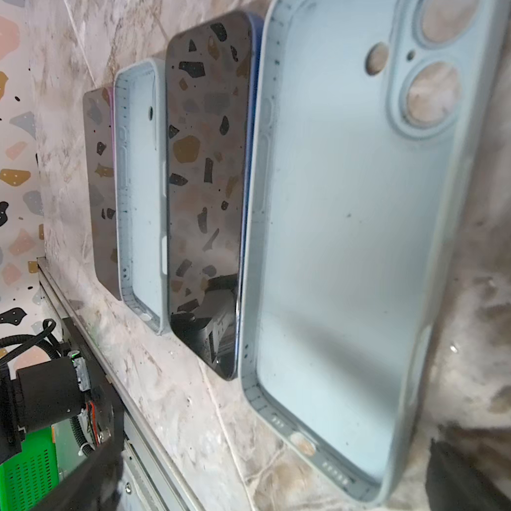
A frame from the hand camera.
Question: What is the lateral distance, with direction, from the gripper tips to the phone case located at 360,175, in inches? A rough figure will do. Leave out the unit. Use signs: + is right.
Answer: +1

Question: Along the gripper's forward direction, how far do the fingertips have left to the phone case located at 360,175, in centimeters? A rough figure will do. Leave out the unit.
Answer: 4

